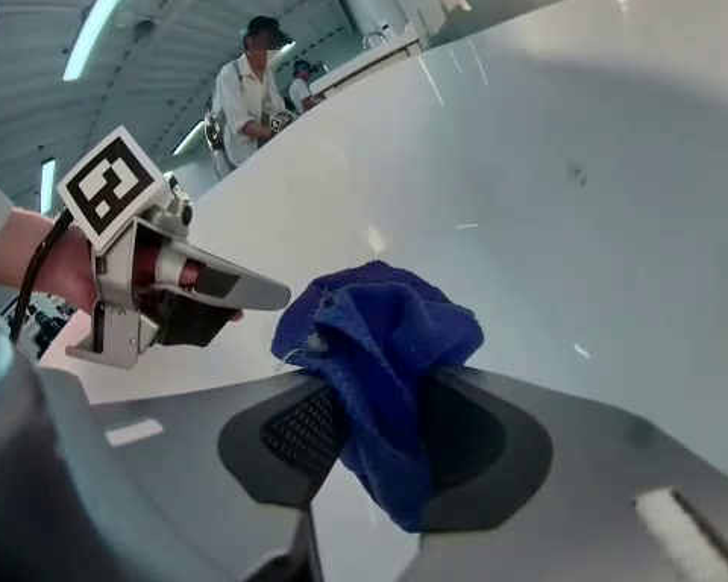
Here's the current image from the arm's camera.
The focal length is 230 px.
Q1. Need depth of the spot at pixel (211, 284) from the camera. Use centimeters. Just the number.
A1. 15.6

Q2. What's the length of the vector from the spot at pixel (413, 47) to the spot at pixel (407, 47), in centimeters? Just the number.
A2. 2.5

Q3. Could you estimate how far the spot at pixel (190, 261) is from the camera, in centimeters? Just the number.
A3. 14.6

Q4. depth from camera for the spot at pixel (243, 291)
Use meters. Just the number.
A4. 0.173

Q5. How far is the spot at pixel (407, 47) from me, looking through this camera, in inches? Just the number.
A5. 23.7

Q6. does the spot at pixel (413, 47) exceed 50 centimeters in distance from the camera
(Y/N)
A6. Y

